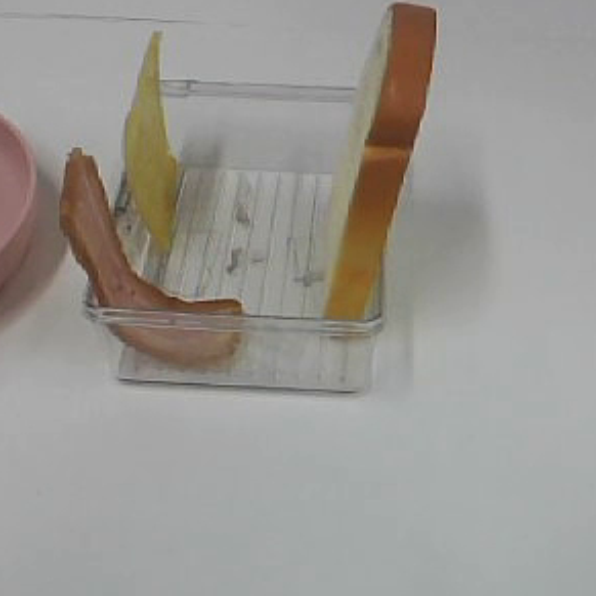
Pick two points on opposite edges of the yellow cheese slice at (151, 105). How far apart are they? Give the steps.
Actual size ≈ 10.4 cm
Edge pixels: (151, 33), (151, 236)
Apparent size = 236 - 33 = 203 px
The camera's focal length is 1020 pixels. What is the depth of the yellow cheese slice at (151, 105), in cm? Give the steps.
Depth = focal length · actual size / apparent size = 1020 · 10.4 / 203 = 52.3 cm
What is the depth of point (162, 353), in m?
0.467
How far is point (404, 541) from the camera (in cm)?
42.7
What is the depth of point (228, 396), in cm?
47.9
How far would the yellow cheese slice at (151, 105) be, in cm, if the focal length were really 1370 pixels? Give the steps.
Depth = focal length · actual size / apparent size = 1370 · 10.4 / 203 = 70.2 cm
